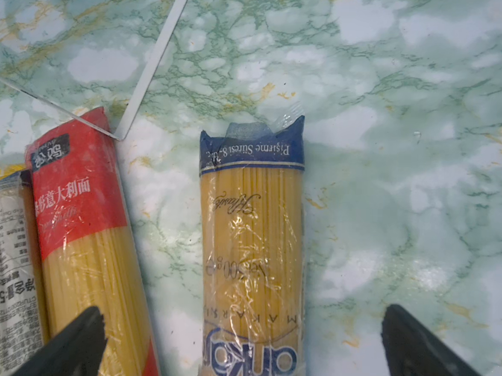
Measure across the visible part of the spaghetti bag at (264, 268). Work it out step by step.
Real span ≈ 5.9 cm
Edge pixels: (204, 268), (302, 268)
Apparent span = 302 − 204 = 98 px
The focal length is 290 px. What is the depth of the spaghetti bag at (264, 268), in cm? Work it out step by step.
Distance from the camera = focal length × real span ÷ apparent span = 290 × 5.9 ÷ 98 = 17.5 cm
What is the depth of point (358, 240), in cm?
18.5
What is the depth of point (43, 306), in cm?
19.7
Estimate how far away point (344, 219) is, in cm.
19.0
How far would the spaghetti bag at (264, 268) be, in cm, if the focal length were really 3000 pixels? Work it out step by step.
Distance from the camera = focal length × real span ÷ apparent span = 3000 × 5.9 ÷ 98 = 180.6 cm
